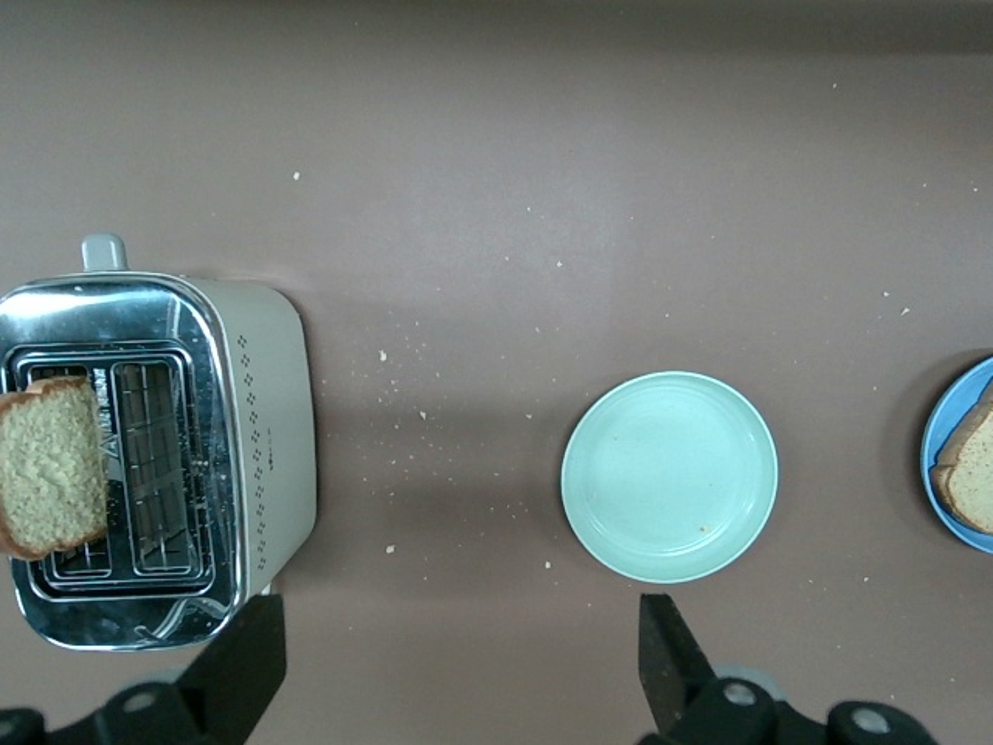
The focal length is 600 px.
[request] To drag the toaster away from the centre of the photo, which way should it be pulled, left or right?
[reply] Left
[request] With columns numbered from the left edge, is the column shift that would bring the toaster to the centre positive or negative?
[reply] Positive
